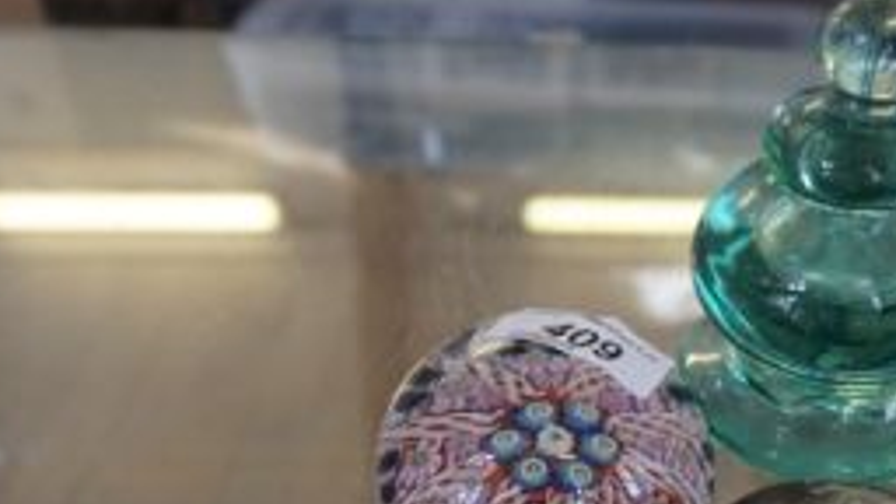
Pixel <292, 278> closer than the white auction label located at <589, 344>? Return a boolean.

False

What's the distance to pixel <257, 306> from the camera position? Answer in millimetres. No need to be exact. Just the number.

469

If I'm looking through this camera, how far away is pixel <162, 404>? Answer in millimetres. No need to be exact. Just the number.

439

How far from the camera would you say pixel <61, 187> is? Answer in millimetres. No need to be exact. Just the number.

510

